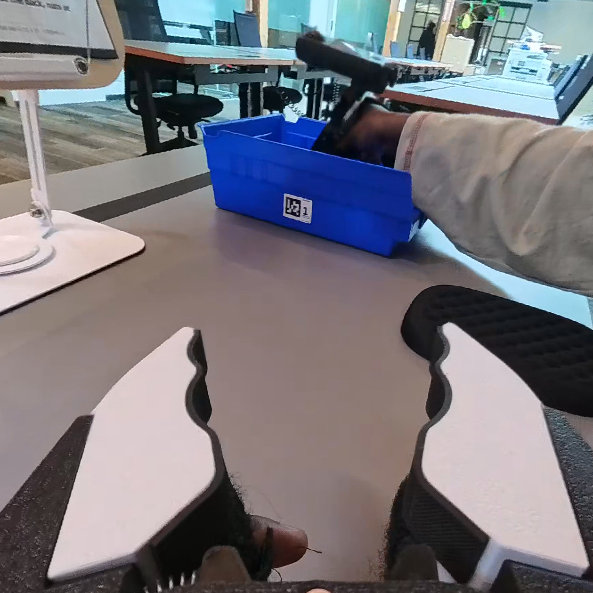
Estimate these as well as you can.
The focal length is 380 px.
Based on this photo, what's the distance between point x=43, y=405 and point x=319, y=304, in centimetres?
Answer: approx. 23.4 cm
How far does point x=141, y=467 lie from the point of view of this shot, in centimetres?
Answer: approx. 7.3 cm
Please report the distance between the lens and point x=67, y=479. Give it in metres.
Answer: approx. 0.071 m
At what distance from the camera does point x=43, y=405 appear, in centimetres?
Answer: approx. 24.5 cm
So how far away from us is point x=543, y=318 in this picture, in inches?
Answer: approx. 13.6 in
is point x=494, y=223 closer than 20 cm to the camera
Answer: no
